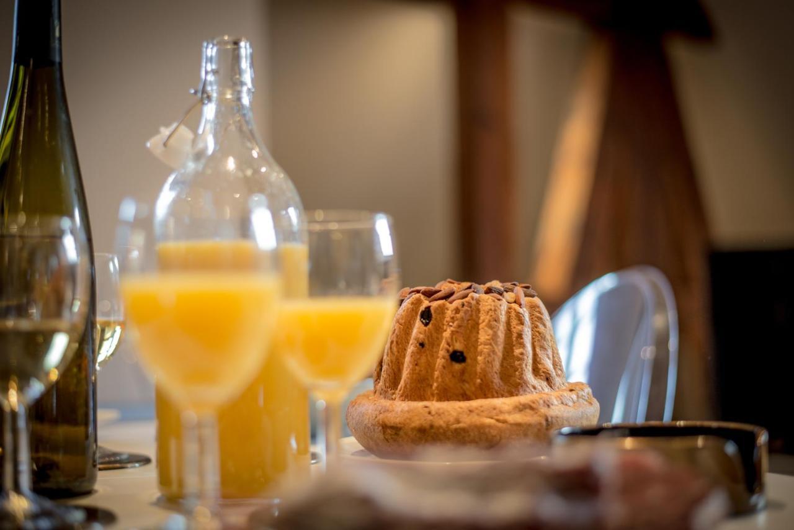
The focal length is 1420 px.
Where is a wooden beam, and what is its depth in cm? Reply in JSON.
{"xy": [652, 207], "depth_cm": 435.6}
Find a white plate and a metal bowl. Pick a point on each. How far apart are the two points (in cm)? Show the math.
White plate: at (369, 458), depth ≈ 105.7 cm
Metal bowl: at (694, 450), depth ≈ 87.9 cm
Difference in the image plane ≈ 20.6 cm
Depth difference = 105.7 - 87.9 = 17.8 cm
Straight-line distance = √(difference in the image plane² + depth difference²) = √(20.6² + 17.8²) = 27.2 cm
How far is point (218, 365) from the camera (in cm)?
85.8
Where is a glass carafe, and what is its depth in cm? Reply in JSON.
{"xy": [275, 390], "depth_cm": 99.7}
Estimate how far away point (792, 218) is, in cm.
488.4
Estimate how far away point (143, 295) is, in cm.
86.2
